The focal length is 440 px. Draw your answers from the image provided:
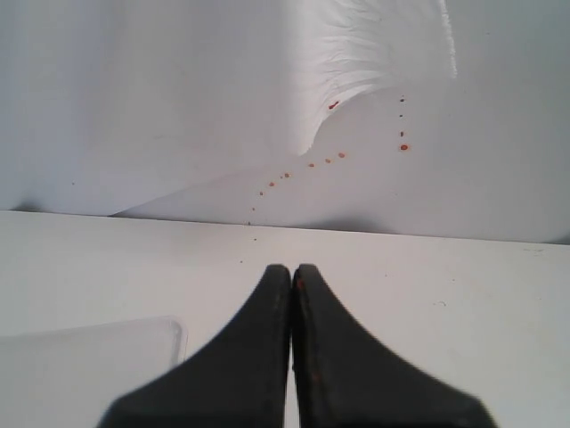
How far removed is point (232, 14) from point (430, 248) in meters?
0.401

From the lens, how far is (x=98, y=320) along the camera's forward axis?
0.554 m

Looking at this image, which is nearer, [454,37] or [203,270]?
[454,37]

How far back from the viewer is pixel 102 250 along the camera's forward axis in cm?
68.3

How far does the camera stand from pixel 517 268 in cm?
56.9

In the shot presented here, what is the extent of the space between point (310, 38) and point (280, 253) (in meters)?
0.309

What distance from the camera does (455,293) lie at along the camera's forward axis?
542 mm

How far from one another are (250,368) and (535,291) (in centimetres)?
56.7

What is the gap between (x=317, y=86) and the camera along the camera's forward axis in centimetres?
47.9

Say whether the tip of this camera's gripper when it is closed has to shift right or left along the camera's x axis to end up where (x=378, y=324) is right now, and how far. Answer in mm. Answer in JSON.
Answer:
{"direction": "right", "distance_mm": 106}

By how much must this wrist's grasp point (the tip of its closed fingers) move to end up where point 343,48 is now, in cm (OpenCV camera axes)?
(6.3, -19.6, 36.6)

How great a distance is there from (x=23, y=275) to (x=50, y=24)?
1.154ft

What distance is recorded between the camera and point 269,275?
0.109 metres

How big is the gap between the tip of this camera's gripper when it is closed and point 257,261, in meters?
0.512

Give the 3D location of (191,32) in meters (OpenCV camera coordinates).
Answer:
(-0.111, -0.194, 0.524)

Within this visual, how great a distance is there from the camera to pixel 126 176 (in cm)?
70.0

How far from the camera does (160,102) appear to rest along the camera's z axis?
1.972 feet

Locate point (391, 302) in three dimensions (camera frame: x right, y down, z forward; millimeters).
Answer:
(130, 130, 538)

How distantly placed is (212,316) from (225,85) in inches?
11.31

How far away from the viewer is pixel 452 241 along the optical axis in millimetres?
628

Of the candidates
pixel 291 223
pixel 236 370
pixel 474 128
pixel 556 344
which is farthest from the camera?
pixel 291 223

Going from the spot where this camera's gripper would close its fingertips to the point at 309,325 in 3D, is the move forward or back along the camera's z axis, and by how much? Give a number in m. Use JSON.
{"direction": "back", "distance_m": 0.036}

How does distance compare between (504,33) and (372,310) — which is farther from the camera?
(372,310)

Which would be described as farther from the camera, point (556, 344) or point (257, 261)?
point (257, 261)

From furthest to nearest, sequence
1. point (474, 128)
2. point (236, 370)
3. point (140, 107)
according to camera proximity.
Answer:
point (140, 107) > point (474, 128) > point (236, 370)

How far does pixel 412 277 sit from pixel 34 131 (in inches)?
23.62

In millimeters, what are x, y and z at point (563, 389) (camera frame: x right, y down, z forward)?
(267, 185, 424)
